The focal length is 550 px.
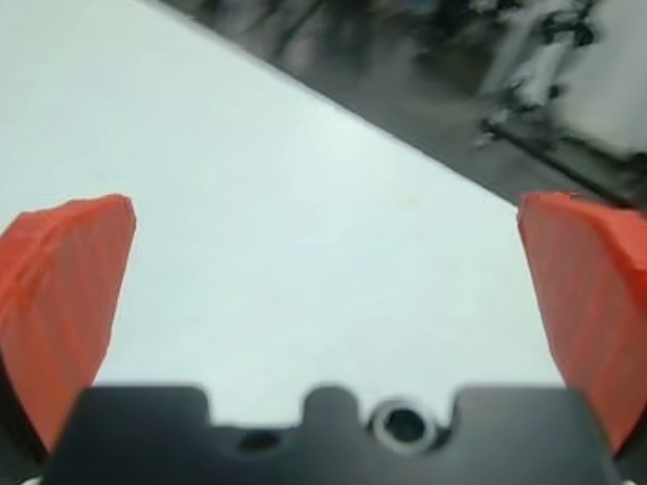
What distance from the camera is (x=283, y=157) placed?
516 millimetres

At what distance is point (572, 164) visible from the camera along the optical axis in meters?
2.60

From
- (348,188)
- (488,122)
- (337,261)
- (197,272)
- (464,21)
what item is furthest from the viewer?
(464,21)

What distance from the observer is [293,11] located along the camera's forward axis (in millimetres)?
2638

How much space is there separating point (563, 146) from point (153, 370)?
283.4cm

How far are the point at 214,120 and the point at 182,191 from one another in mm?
138

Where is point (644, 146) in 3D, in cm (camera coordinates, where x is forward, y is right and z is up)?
(270.6, 157.4, 47.3)

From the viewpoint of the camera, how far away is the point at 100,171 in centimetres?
40.4

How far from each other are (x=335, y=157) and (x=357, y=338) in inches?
9.83

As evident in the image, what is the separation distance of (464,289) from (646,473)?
363 mm

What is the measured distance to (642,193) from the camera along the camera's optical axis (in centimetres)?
254.7

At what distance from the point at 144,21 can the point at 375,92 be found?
1.96 m

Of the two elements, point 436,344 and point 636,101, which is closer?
point 436,344

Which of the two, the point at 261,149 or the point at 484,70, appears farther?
the point at 484,70

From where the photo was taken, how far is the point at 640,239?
0.09m

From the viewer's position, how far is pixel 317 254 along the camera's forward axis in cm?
41.1

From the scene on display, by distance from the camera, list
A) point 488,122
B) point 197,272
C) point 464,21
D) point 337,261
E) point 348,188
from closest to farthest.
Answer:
point 197,272 → point 337,261 → point 348,188 → point 488,122 → point 464,21

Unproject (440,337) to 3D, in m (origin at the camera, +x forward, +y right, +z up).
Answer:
(0.381, 0.081, -0.066)

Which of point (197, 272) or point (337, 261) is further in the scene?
point (337, 261)

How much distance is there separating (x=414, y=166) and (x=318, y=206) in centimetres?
17.6

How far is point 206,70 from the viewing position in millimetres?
623

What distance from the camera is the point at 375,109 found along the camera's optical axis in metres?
2.38

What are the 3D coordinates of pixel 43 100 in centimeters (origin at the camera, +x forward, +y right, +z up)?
(45.6, -23.2, 11.8)
